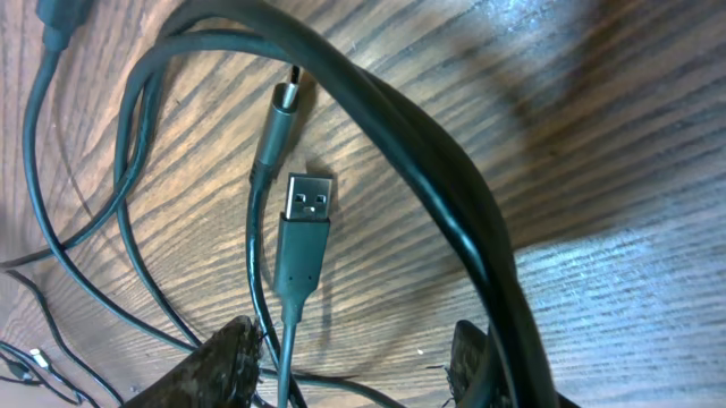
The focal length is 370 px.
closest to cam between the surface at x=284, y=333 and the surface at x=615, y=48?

surface at x=615, y=48

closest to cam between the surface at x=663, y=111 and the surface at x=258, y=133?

surface at x=663, y=111

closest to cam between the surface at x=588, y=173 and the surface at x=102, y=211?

surface at x=588, y=173

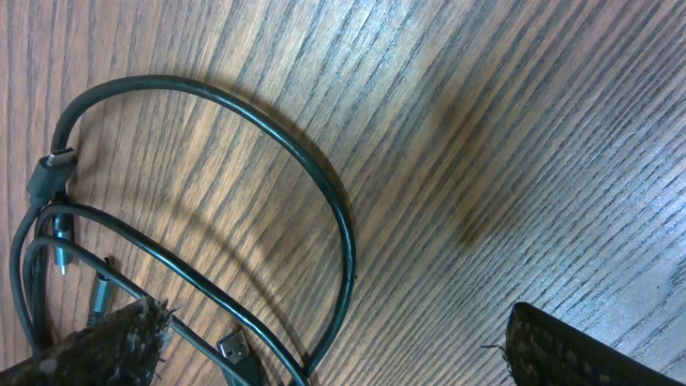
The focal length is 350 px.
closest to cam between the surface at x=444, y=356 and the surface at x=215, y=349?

surface at x=444, y=356

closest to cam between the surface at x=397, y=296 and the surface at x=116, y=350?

surface at x=116, y=350

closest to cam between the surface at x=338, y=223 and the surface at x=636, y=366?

surface at x=636, y=366

